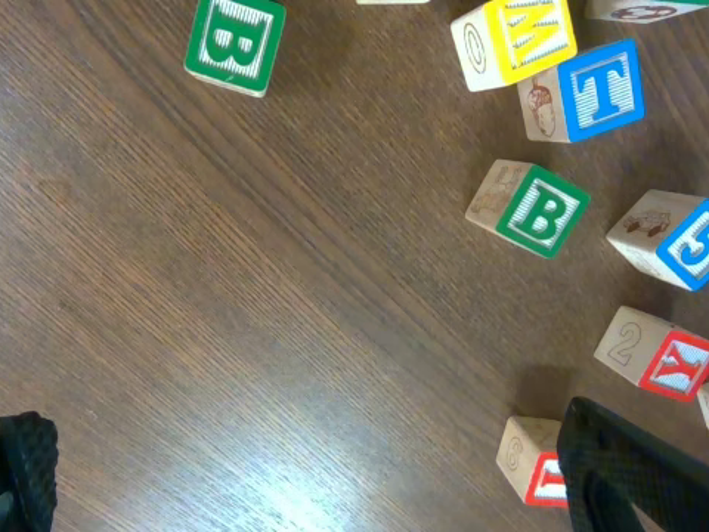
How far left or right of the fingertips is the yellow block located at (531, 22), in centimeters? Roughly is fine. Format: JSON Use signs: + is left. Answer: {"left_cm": -9}
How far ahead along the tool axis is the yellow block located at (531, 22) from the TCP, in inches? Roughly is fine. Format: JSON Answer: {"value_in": 5}
